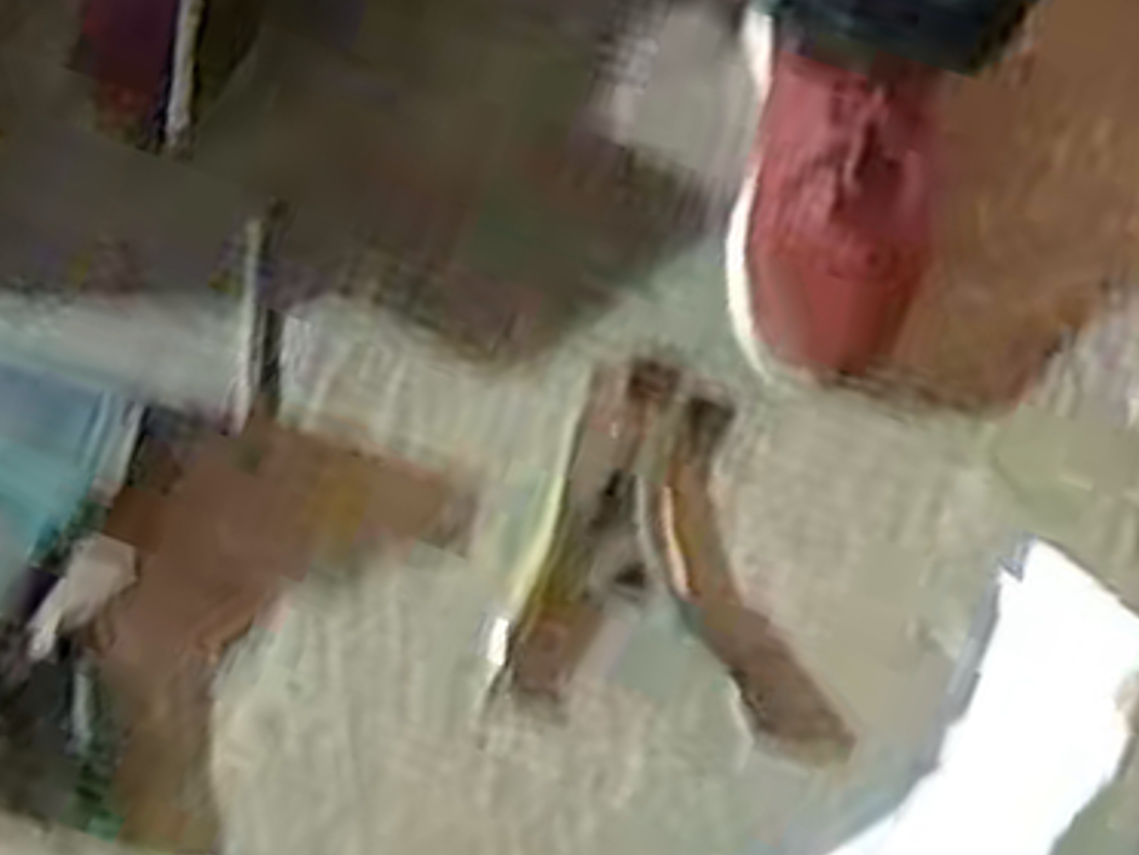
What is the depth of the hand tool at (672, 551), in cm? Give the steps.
Opposite edges: (599, 370), (844, 754)
True size across the view ~ 25.0 cm
Size in the image = sqrt((844 - 599)**2 + (754 - 370)**2) = 456 px
Focal length ~ 2180 px
Depth = focal length * true size / size in the image = 2180 * 25.0 / 456 = 119.5 cm
